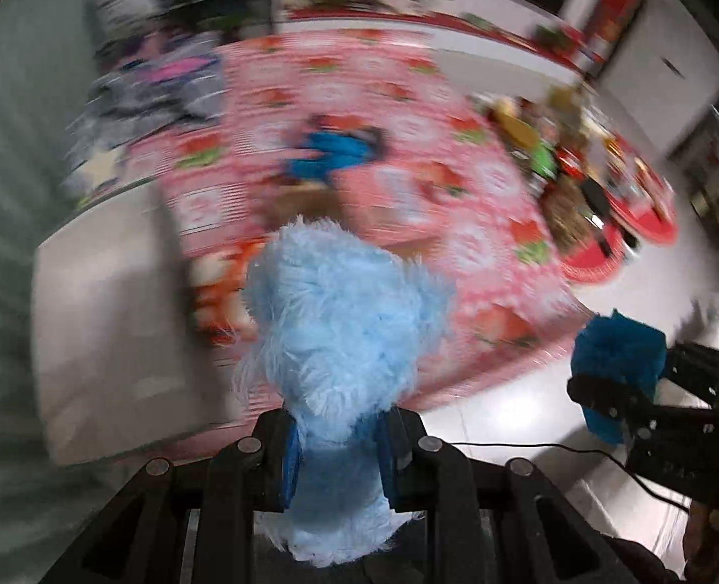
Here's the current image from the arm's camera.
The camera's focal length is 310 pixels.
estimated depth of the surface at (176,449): 8.8 in
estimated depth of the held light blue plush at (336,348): 3.3 in
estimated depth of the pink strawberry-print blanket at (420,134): 19.5 in
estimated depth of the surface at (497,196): 18.3 in
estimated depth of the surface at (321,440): 3.4 in
